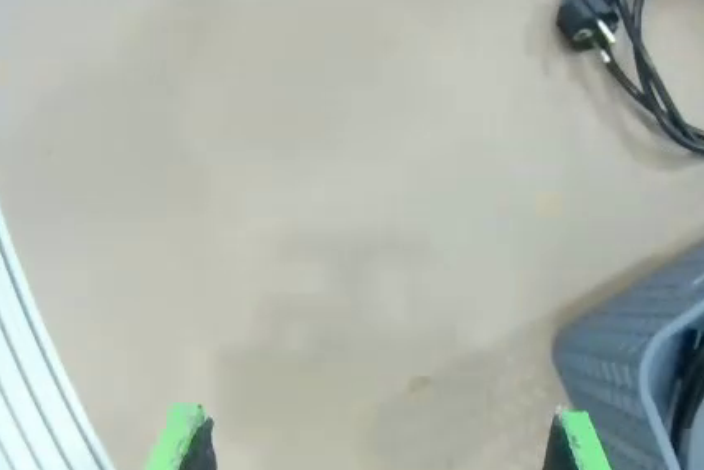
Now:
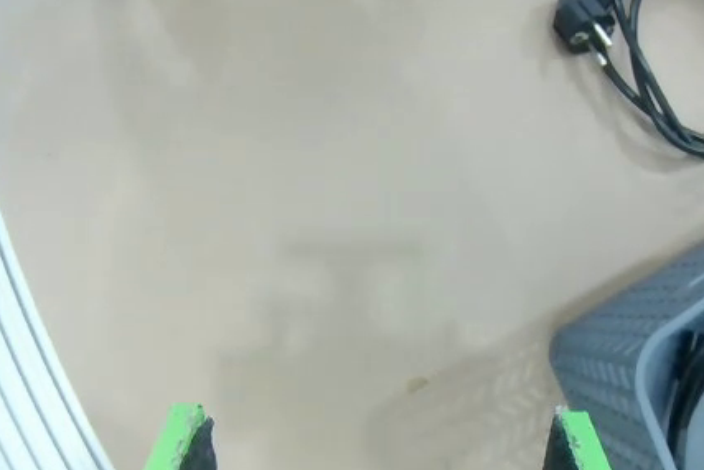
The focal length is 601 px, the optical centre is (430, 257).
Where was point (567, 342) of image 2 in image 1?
[570, 341]
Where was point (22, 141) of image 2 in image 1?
[22, 138]
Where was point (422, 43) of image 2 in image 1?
[425, 40]
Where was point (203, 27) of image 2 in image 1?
[204, 23]
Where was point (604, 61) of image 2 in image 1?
[607, 59]
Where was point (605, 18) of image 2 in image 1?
[609, 15]
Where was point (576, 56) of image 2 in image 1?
[579, 54]
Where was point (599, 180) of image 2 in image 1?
[602, 178]
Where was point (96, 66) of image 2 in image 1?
[96, 63]
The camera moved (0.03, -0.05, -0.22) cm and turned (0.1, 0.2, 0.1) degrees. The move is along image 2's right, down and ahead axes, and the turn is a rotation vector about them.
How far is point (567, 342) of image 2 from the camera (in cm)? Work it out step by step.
Match in image 1: (570, 341)
Lens distortion: small
Corrected for the turn = (570, 341) rotated by (-0.1, -0.2, -0.1) degrees = (568, 342)
Shift in x = 568 - 567 = 1 px, too small to triangulate
Estimated depth ~ 34.1 cm
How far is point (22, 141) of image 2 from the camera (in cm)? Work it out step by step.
Match in image 1: (22, 138)
Lens distortion: too large to triangulate
Estimated depth ~ 30.9 cm
